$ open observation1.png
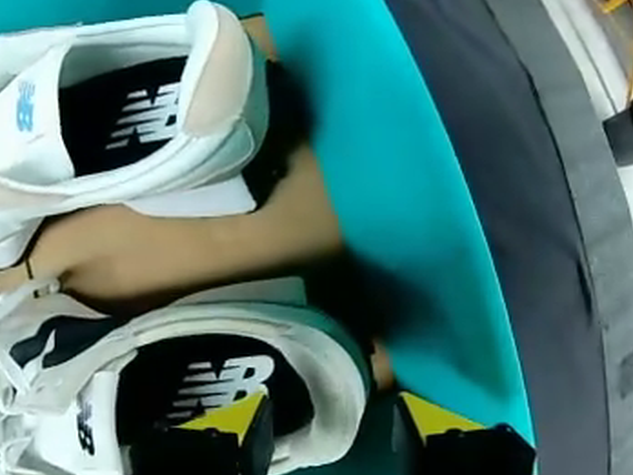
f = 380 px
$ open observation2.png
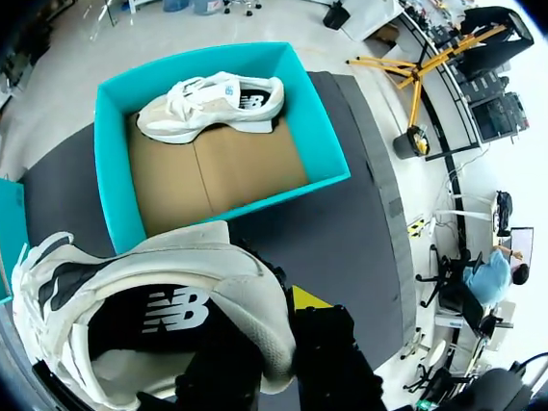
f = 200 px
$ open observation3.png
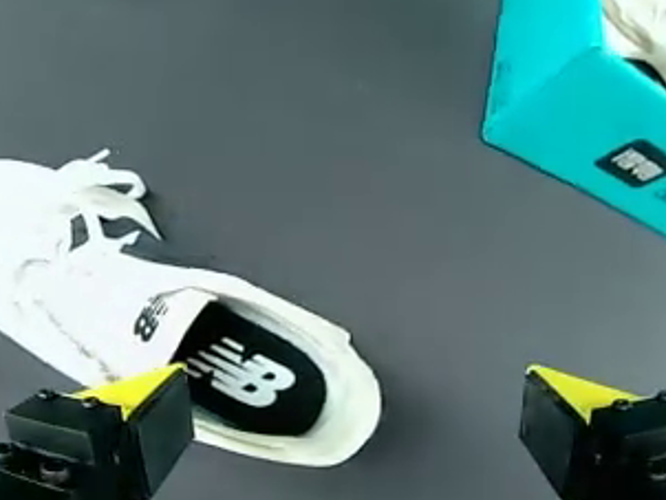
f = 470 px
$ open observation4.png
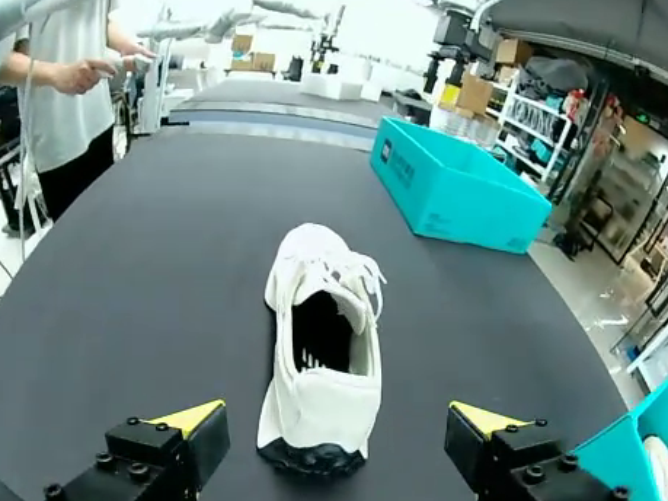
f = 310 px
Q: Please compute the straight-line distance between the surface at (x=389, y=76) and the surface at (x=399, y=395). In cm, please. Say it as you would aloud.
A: four hundred twenty-five centimetres
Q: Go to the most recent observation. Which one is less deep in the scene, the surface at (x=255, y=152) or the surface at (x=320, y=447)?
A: the surface at (x=320, y=447)
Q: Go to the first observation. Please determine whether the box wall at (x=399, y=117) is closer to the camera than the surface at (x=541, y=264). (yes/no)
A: yes
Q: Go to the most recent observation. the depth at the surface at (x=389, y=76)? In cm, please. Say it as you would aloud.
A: three hundred sixty-two centimetres
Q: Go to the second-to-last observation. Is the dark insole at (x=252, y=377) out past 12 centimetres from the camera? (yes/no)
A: yes
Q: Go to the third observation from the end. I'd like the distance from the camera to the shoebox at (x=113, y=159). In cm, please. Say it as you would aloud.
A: twenty-five centimetres
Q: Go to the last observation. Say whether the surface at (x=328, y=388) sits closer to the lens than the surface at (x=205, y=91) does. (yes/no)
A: yes
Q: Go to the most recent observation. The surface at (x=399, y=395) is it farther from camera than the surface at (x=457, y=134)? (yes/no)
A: no
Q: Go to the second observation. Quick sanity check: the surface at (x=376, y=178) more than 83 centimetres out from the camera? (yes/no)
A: no
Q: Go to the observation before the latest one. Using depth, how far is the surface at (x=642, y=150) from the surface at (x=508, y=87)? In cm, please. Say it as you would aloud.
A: eleven centimetres
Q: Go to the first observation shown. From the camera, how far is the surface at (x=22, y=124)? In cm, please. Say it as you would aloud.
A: twelve centimetres
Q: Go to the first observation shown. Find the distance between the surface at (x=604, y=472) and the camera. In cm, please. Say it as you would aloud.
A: twenty-seven centimetres
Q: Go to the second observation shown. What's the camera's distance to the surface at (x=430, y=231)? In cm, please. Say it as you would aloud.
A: one hundred sixty-two centimetres
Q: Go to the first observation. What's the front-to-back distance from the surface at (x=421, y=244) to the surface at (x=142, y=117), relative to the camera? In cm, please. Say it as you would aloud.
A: four centimetres
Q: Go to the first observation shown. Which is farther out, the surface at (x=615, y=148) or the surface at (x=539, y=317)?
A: the surface at (x=615, y=148)
